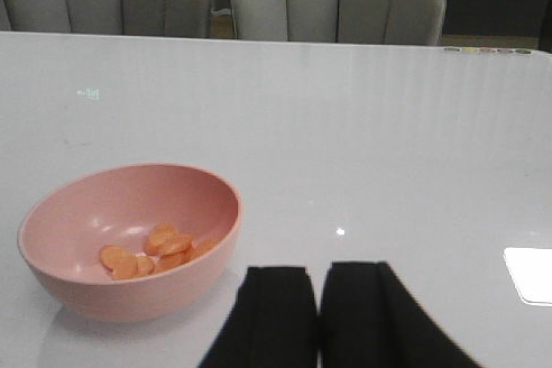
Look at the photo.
Tell me the width of the bowl in the real world. (Unit: centimetres) Leave out the unit.

12.7

